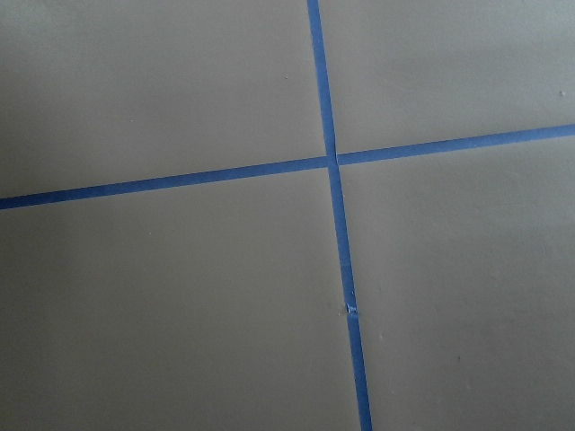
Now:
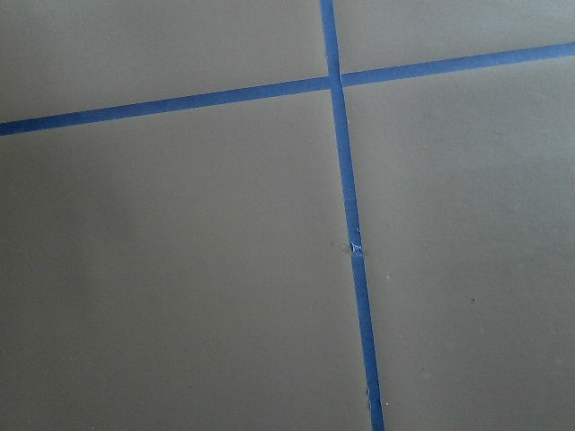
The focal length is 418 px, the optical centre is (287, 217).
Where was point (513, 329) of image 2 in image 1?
[496, 385]
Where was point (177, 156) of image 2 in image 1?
[190, 225]
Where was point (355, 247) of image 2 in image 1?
[350, 308]
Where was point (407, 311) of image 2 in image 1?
[398, 368]
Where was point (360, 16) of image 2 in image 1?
[354, 104]
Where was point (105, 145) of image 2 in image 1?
[126, 214]
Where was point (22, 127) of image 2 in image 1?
[51, 198]
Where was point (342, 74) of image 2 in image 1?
[338, 155]
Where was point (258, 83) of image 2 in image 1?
[263, 161]
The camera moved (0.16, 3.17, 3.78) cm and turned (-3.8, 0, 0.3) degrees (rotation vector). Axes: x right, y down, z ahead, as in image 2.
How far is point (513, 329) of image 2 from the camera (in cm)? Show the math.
Same point in image 1: (496, 385)
Lens distortion: small
Without the rotation = (496, 385) rotated by (3.8, 0, -0.3) degrees = (492, 353)
Parallax in y = 353 - 329 = 24 px
Pixels from centre = 353 - 217 = 136 px
Depth = (focal length * move down - pixels from centre * move ahead) / parallax = (418 * 3.17 - 136 * 3.78) / 24 = (1325.06 - 514.08) / 24 = 810.98 / 24 = 33.8 cm
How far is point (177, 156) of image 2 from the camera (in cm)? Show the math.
Same point in image 1: (190, 225)
Lens distortion: small
Without the rotation = (190, 225) rotated by (3.8, 0, -0.3) degrees = (190, 198)
Parallax in y = 198 - 156 = 42 px
Pixels from centre = 198 - 217 = -19 px
Depth = (focal length * move down - pixels from centre * move ahead) / parallax = (418 * 3.17 - (-19) * 3.78) / 42 = (1325.06 - (-71.82)) / 42 = 1396.88 / 42 = 33.3 cm
